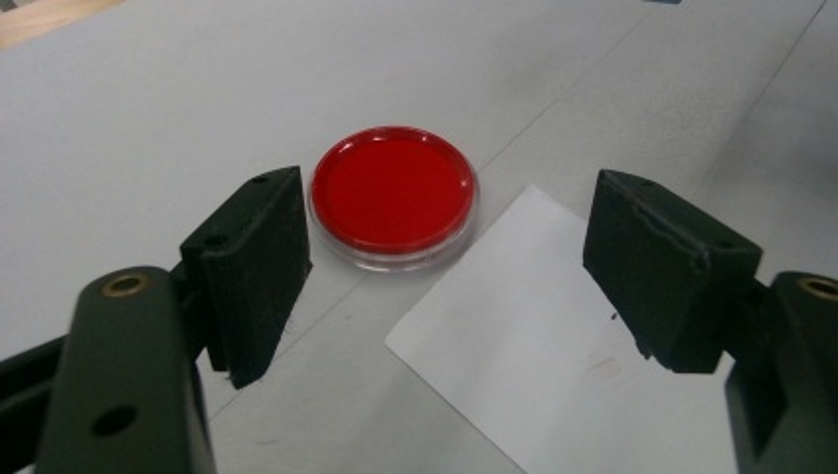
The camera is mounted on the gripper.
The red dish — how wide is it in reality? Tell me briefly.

For the red dish, the width is 76 mm.

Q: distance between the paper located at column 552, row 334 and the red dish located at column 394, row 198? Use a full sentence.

A string stretched from the paper to the red dish would measure 91 mm.

